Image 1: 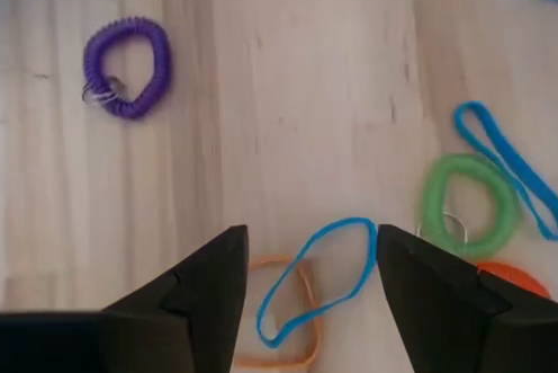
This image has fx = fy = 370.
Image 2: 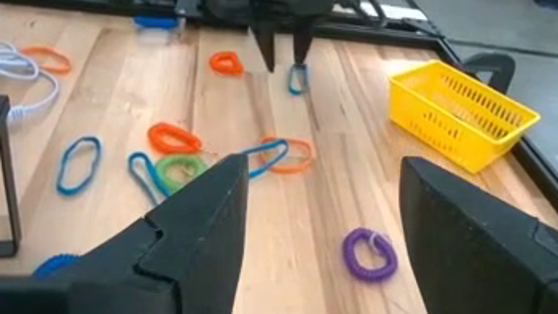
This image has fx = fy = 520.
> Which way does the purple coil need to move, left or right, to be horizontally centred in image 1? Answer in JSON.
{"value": "right"}
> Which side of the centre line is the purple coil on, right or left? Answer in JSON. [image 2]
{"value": "right"}
